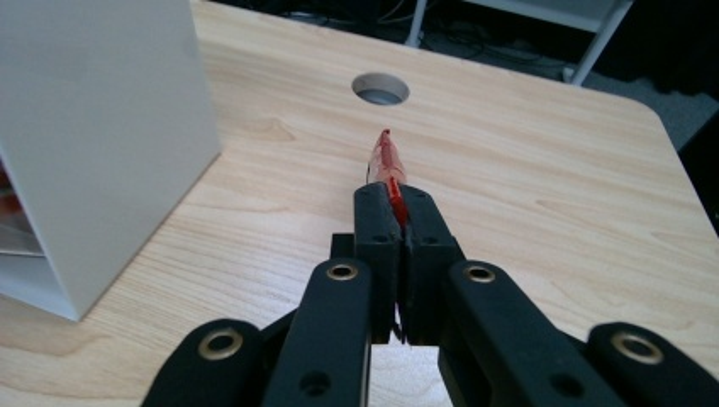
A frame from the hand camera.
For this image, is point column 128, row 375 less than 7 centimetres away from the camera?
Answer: No.
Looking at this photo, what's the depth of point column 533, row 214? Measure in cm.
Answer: 24.0 centimetres.
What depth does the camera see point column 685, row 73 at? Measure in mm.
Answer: 1680 millimetres.
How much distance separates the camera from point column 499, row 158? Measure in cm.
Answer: 27.3 centimetres.
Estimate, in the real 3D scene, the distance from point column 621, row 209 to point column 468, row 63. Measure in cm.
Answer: 19.3 centimetres.
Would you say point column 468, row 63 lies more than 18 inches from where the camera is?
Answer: No.
